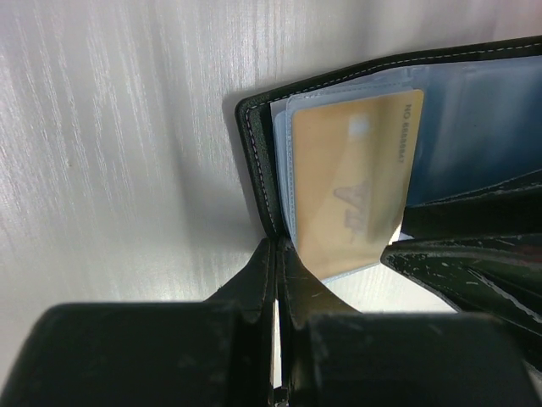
- Estimate depth: the surface at (x=279, y=97). Measure in cm.
- About 11.8 centimetres
- Which is the far one, the surface at (x=118, y=300) or the surface at (x=70, y=175)?
- The surface at (x=118, y=300)
- Tell me how far into the scene the surface at (x=351, y=164) sits, measured from the camera. Measure in cm.
- About 14.1 centimetres
- distance from camera to the surface at (x=348, y=66), in cm?
- About 12.6 centimetres
